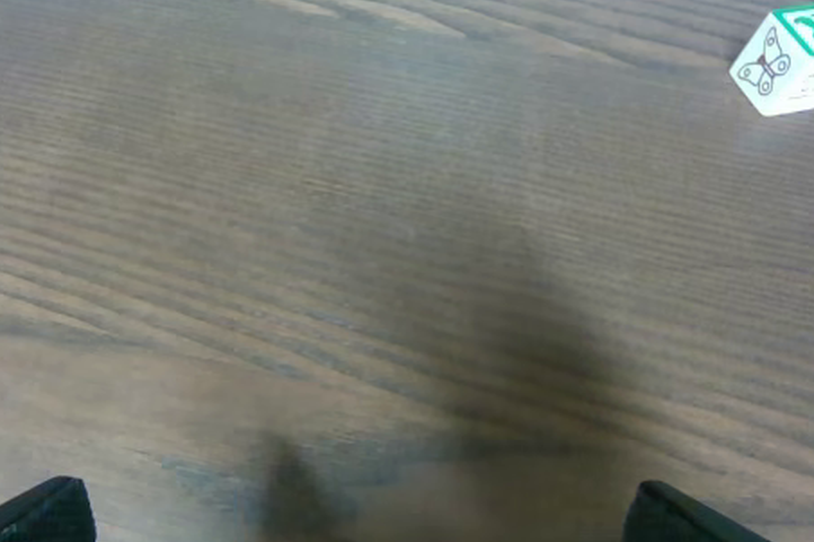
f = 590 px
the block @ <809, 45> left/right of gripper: right
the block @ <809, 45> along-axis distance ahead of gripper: 0.174 metres
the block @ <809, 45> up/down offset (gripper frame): 0.064 metres up
